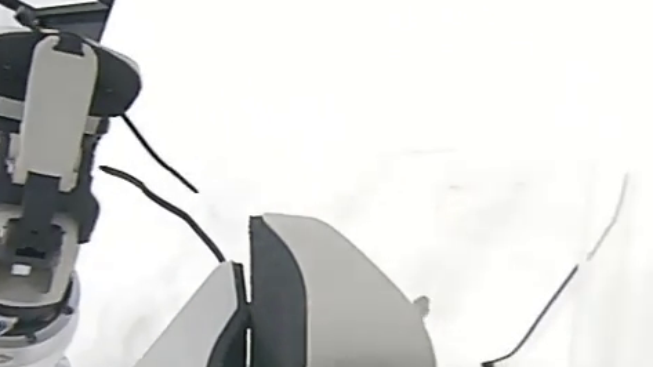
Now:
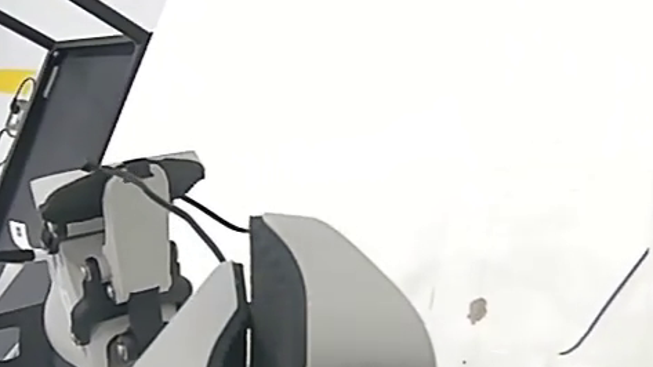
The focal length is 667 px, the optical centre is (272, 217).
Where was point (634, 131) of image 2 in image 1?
[590, 114]
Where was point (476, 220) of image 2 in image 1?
[427, 208]
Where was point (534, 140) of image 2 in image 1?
[487, 122]
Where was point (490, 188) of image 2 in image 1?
[442, 174]
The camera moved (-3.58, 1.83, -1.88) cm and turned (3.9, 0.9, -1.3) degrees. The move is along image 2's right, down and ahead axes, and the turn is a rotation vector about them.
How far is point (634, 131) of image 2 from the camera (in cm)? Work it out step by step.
Match in image 1: (590, 114)
Lens distortion: too large to triangulate
Depth by eye ~ 30.2 cm
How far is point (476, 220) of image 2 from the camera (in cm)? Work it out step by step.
Match in image 1: (427, 208)
Lens distortion: small
Corrected for the turn = (427, 208) rotated by (-3.9, -0.9, 1.3) degrees = (416, 257)
Parallax in x = 416 - 476 = -60 px
Pixels from centre = 416 - 272 = 144 px
Depth = (focal length * move right - pixels from centre * move ahead) / parallax = (667 * (-3.58) - 144 * (-1.88)) / (-60) = (-2387.86 - (-270.72)) / (-60) = -2117.14 / (-60) = 35.3 cm
